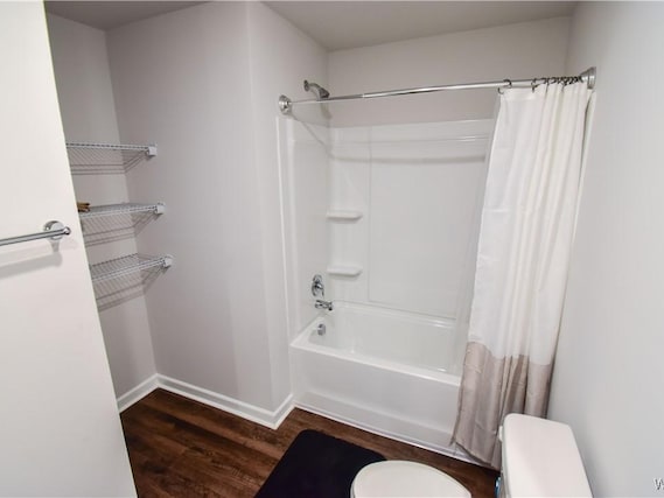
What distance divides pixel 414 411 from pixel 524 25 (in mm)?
2282

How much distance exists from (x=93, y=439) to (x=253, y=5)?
198cm

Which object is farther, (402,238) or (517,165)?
(402,238)

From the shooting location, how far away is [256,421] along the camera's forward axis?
2073 mm

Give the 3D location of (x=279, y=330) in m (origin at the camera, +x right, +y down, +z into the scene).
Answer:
(-0.33, 0.51, 2.01)

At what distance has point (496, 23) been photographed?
184 cm

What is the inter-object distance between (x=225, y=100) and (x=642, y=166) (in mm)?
1671

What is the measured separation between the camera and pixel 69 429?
3.74ft

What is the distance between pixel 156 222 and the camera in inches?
80.8

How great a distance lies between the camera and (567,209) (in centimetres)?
131

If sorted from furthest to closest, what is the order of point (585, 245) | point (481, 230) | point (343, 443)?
point (343, 443), point (481, 230), point (585, 245)

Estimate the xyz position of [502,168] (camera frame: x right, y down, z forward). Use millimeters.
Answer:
(760, -359, 1428)

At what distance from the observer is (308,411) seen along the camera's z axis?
2158 mm

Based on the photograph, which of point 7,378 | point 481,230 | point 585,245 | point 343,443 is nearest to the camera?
point 7,378

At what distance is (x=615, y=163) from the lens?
1.00 meters

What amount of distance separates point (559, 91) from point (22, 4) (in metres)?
1.83

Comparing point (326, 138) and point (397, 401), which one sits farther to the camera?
point (326, 138)

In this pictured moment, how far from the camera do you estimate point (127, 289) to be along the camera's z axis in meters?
2.16

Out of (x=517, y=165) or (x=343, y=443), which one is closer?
(x=517, y=165)

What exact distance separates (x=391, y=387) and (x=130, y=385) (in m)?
1.80

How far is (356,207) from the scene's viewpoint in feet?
7.99

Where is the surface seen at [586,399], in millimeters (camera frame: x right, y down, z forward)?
(849, 502, 1065)

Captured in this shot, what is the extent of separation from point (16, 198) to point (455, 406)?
2.03 meters
